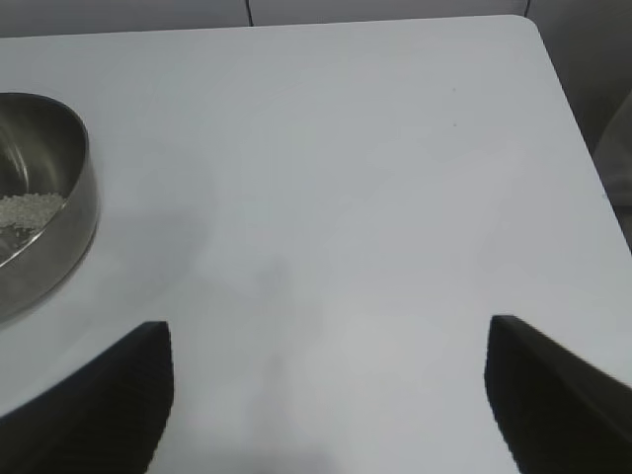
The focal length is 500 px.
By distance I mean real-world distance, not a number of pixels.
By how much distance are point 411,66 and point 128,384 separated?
55.0 cm

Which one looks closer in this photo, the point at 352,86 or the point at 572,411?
the point at 572,411

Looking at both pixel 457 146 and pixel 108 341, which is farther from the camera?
pixel 457 146

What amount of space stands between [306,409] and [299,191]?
0.654 feet

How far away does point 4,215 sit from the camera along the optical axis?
0.44 m

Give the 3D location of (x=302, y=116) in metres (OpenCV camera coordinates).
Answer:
(-0.017, -0.115, 0.530)

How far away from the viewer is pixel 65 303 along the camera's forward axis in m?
0.38

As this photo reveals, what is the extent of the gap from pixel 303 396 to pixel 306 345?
37 millimetres

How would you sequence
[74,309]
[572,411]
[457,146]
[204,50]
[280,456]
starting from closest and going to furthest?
[572,411] → [280,456] → [74,309] → [457,146] → [204,50]

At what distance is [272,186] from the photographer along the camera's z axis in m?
0.46

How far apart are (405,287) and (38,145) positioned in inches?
13.61

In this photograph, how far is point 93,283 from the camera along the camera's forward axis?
0.39 metres

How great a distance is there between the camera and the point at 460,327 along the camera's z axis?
0.37 m

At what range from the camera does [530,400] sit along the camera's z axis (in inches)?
3.95

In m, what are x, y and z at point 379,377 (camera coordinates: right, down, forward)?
(0.041, 0.103, 0.343)

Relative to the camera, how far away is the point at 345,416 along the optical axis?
1.069 feet

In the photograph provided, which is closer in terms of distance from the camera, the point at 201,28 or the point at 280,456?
the point at 280,456

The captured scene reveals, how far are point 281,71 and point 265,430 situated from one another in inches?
15.92

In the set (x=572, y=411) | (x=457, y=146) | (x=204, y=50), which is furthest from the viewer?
(x=204, y=50)

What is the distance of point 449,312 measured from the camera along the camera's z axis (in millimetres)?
376

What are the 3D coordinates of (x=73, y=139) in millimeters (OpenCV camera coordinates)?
(-207, -73, 431)

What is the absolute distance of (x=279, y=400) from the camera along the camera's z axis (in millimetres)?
333

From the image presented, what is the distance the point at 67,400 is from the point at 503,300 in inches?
13.76
